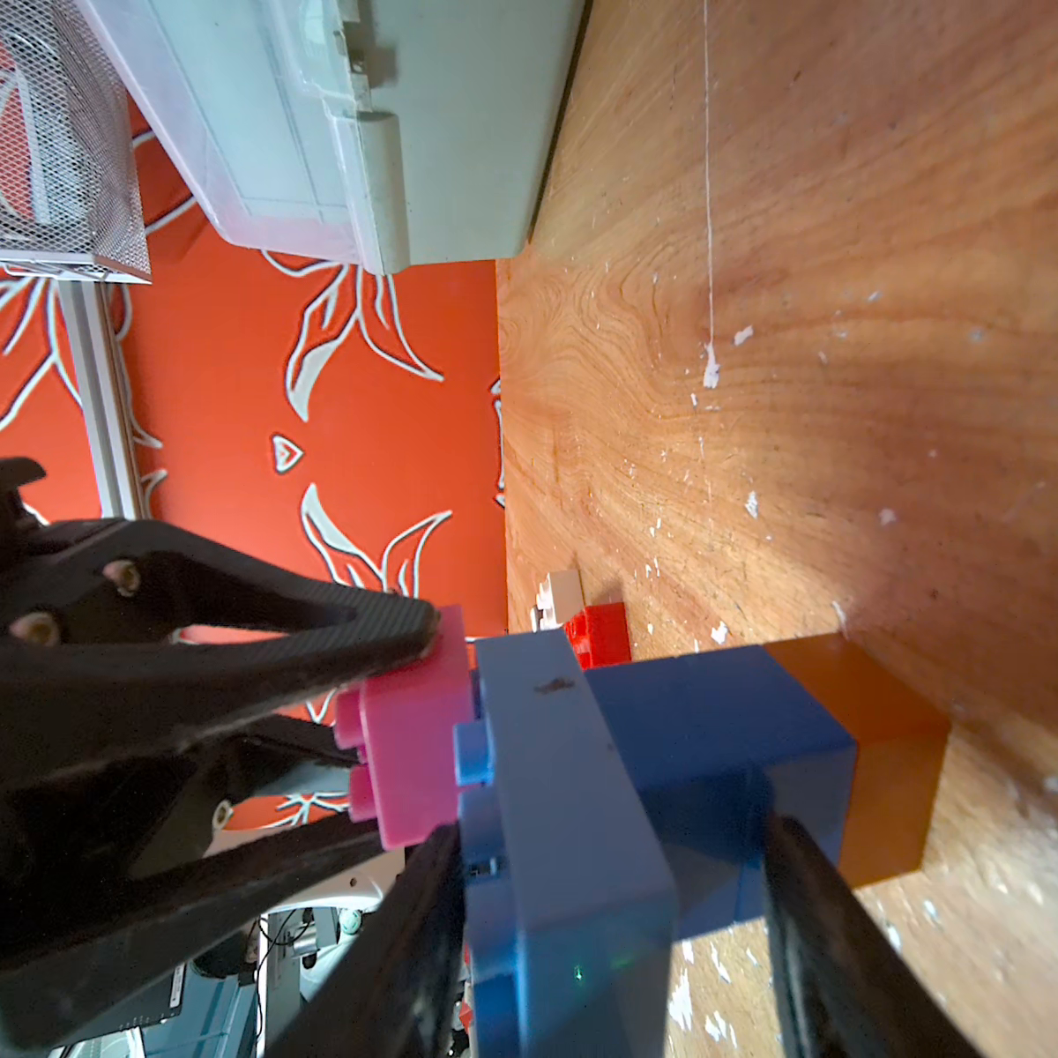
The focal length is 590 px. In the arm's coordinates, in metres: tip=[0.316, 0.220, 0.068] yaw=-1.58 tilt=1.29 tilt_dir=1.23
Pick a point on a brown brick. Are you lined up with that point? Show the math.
Brown brick: pixel (888, 759)
Going straight down, the gripper lands at: (702, 836)
Error right in the picture ≈ 0.006 m
Error up in the picture ≈ 0.012 m
Picture right, in the arm's axes = (cos(yaw), sin(yaw)) = (cos(-1.58), sin(-1.58)) = (-0.009, -1.000)
Picture up, in the arm's axes = (-sin(yaw), cos(yaw)) = (1.000, -0.009)
Move = error right × picture right + error up × picture up = 0.006 × (-0.009, -1.000) + 0.012 × (1.000, -0.009) = (0.012, -0.006) m
Goal = tip + move = (0.316, 0.220) + (0.012, -0.006) = (0.328, 0.214) m
Length of the move = √(0.012² + (-0.006)²) = 0.013 m
Lined up (within 0.02 m)? 0.013 < 0.02, so yes
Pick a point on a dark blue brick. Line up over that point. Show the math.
Dark blue brick: pixel (704, 732)
Going straight down, the gripper lands at: (702, 836)
Error right in the picture ≈ -0.003 m
Error up in the picture ≈ 0.016 m
Picture right, in the arm's axes = (cos(yaw), sin(yaw)) = (cos(-1.58), sin(-1.58)) = (-0.009, -1.000)
Picture up, in the arm's axes = (-sin(yaw), cos(yaw)) = (1.000, -0.009)
Move = error right × picture right + error up × picture up = -0.003 × (-0.009, -1.000) + 0.016 × (1.000, -0.009) = (0.016, 0.003) m
Goal = tip + move = (0.316, 0.220) + (0.016, 0.003) = (0.332, 0.223) m
Length of the move = √(0.016² + 0.003²) = 0.016 m
Lined up before the move (within 0.02 m)? 0.016 < 0.02, so yes
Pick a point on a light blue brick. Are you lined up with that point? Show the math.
Light blue brick: pixel (568, 824)
Going straight down, the gripper lands at: (702, 836)
Error right in the picture ≈ 0.014 m (as if seen from straight overhead; perspective puts the point's pixel left of the landing spot)
Error up in the picture ≈ 0.016 m
Picture right, in the arm's axes = (cos(yaw), sin(yaw)) = (cos(-1.58), sin(-1.58)) = (-0.009, -1.000)
Picture up, in the arm's axes = (-sin(yaw), cos(yaw)) = (1.000, -0.009)
Move = error right × picture right + error up × picture up = 0.014 × (-0.009, -1.000) + 0.016 × (1.000, -0.009) = (0.016, -0.014) m
Goal = tip + move = (0.316, 0.220) + (0.016, -0.014) = (0.332, 0.206) m
Length of the move = √(0.016² + (-0.014)²) = 0.021 m
Lined up (within 0.02 m)? 0.021 ≥ 0.02, so no
